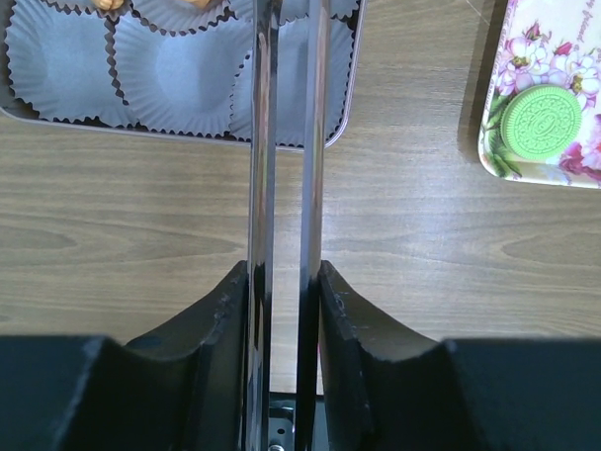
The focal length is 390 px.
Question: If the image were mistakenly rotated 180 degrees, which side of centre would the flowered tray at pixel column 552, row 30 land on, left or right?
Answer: left

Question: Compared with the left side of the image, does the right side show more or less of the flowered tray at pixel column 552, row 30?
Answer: more

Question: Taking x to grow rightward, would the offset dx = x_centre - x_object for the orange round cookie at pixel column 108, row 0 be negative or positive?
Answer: positive

